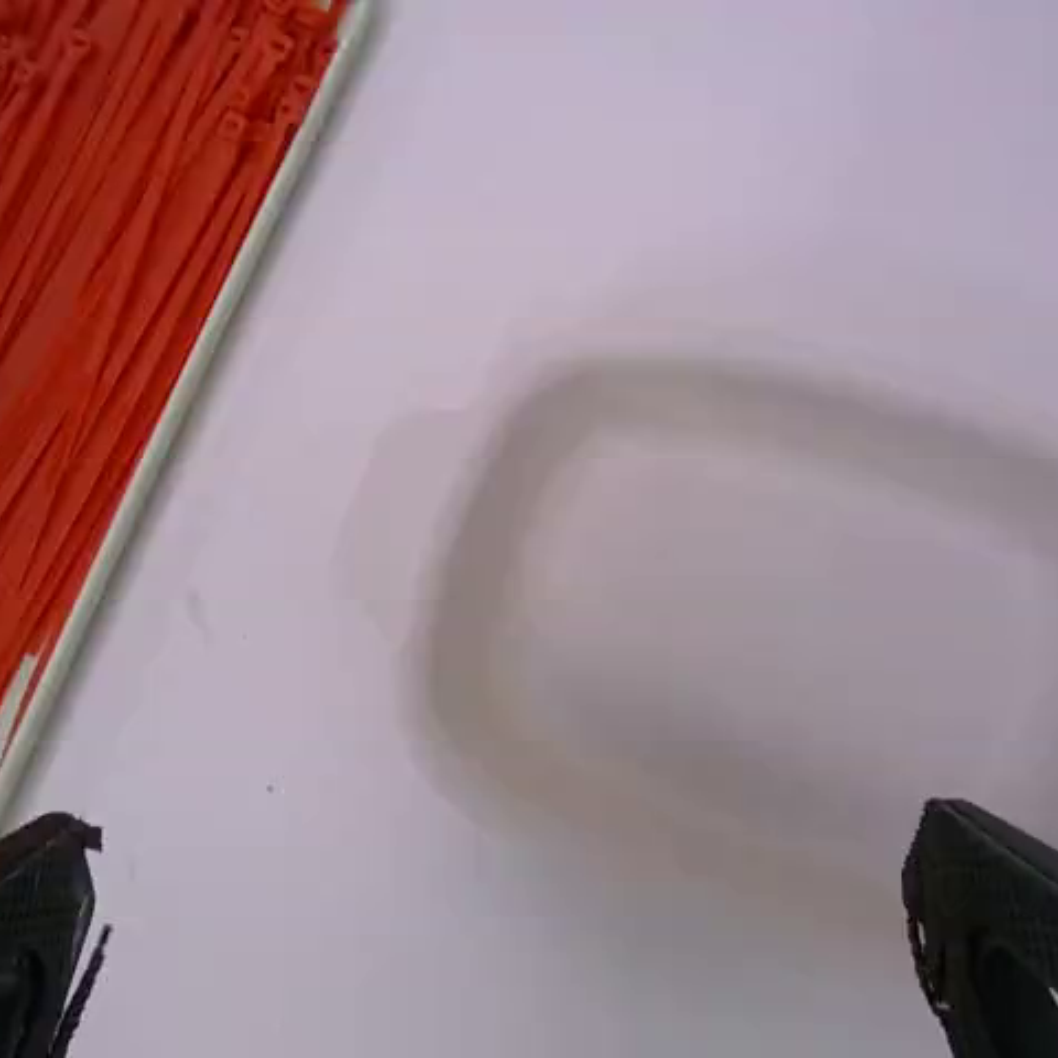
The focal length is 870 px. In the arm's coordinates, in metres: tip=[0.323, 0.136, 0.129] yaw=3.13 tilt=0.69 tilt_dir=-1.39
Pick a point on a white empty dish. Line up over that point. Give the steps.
White empty dish: at (759, 607)
Going straight down, the gripper lands at: (592, 779)
Offset right in the image ≈ 0.050 m
Offset up in the image ≈ 0.049 m
Image right, in the arm's axes = (cos(yaw), sin(yaw)) = (cos(3.13), sin(3.13)) = (-1.000, 0.012)
Image up, in the arm's axes = (-sin(yaw), cos(yaw)) = (-0.012, -1.000)
Move = offset right · image right + offset up · image up = 0.050 · (-1.000, 0.012) + 0.049 · (-0.012, -1.000) = (-0.051, -0.048) m
New position = tip + move = (0.323, 0.136) + (-0.051, -0.048) = (0.272, 0.088) m
Length of the move = √((-0.051)² + (-0.048)²) = 0.070 m
Lined up before moving (within 0.02 m)? 0.070 ≥ 0.02, so no
